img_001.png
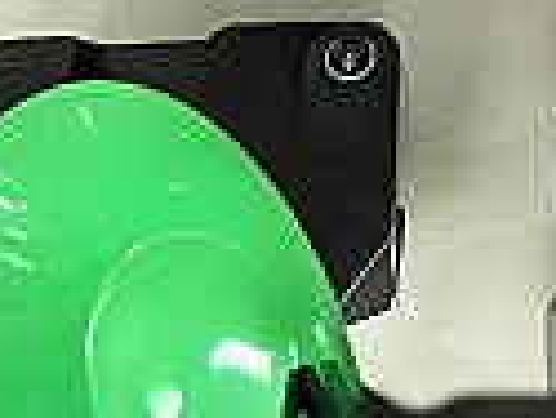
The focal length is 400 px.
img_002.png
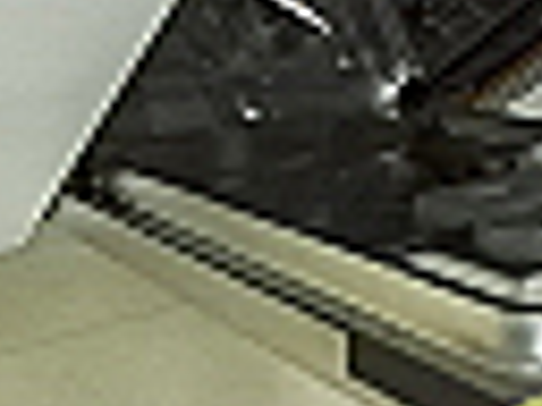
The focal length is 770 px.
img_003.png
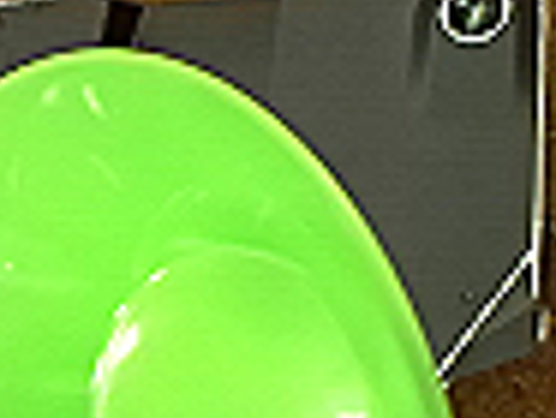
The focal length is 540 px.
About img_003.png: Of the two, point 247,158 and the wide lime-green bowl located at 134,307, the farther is the wide lime-green bowl located at 134,307.
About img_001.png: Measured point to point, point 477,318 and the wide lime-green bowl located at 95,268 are 63 cm apart.
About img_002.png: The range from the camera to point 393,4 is 120 cm.
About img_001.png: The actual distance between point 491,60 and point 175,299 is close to 72 cm.
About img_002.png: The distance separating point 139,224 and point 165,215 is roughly 4 cm.
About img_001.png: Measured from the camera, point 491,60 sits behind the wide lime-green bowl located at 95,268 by 51 cm.
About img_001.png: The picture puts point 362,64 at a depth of 44 cm.
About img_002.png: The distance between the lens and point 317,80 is 117 cm.
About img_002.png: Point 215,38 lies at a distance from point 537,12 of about 45 cm.
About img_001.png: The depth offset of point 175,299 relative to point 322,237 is -23 cm.
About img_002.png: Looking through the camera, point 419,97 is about 119 cm away.
